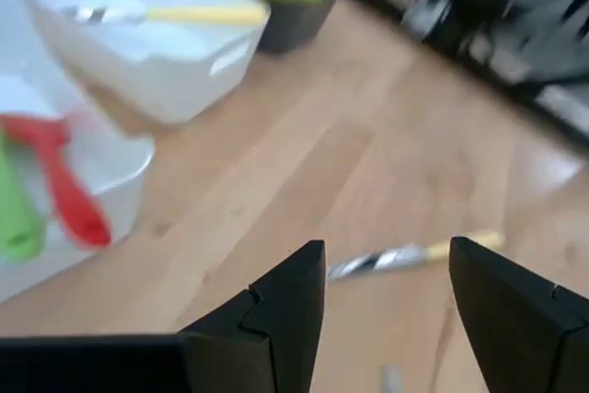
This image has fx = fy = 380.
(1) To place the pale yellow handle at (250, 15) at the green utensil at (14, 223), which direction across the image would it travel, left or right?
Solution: left
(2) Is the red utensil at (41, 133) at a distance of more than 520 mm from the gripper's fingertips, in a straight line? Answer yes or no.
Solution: no
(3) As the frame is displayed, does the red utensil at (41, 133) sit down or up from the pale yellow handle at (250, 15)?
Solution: down
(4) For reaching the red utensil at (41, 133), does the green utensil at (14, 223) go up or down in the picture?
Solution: up
